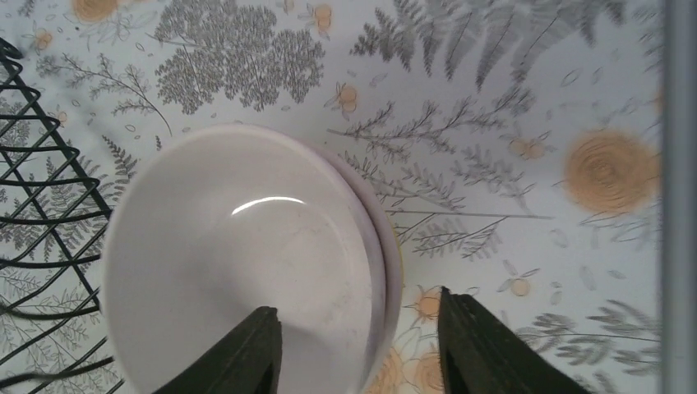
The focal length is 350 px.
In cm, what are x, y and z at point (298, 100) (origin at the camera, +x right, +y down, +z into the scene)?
(-3.3, -6.4, 22.5)

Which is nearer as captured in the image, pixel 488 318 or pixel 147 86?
pixel 488 318

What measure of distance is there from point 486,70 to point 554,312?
5.55 inches

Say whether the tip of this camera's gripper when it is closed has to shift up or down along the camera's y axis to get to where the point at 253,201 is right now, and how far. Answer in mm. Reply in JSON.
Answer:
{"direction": "up", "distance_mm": 33}

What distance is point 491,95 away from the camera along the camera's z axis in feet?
0.672

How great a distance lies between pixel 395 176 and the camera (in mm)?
209

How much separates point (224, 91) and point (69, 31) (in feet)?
0.463

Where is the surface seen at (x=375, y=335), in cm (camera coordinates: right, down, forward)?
(0.8, 4.5, 11.6)

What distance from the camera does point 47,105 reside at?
0.258 m

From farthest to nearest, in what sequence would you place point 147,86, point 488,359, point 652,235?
point 147,86
point 652,235
point 488,359

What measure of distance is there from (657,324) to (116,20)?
1.281ft

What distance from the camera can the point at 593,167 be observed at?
0.191 m

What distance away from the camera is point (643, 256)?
7.18 inches

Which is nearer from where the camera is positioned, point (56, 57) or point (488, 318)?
point (488, 318)

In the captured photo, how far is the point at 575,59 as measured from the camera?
0.199m

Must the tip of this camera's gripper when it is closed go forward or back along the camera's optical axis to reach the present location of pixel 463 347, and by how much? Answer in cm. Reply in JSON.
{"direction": "back", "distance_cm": 2.1}

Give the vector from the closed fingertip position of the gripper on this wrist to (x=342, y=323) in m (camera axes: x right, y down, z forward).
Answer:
(-0.005, 0.018, 0.052)

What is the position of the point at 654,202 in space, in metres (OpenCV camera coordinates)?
(0.161, 0.001, 0.184)

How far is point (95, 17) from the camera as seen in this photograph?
0.260 metres

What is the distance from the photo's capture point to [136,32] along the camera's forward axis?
252mm

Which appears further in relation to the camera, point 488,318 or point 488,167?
point 488,167

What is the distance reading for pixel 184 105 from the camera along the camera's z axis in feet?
0.783

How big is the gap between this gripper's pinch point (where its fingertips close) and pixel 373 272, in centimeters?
2.4

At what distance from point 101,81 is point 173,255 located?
7.15 inches

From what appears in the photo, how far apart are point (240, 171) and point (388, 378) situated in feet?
0.463

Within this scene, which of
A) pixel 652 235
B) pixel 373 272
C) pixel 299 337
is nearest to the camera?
pixel 373 272

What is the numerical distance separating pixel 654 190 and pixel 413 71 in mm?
146
